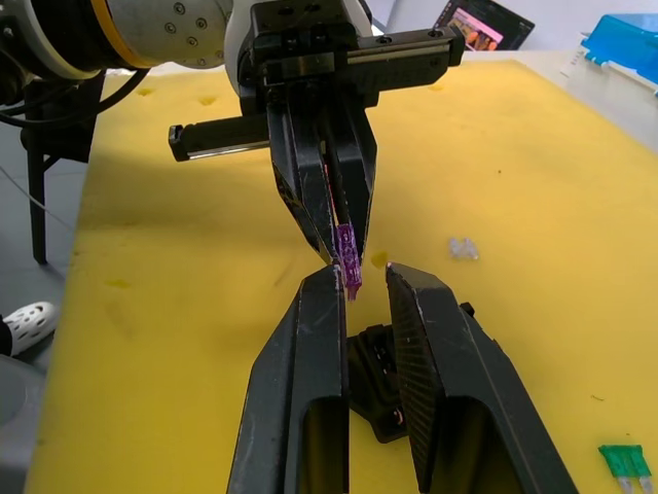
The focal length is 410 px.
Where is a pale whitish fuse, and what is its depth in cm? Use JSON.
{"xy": [463, 248], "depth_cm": 28.4}
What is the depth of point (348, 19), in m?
0.14
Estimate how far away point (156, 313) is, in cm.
21.7
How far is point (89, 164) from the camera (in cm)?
30.5
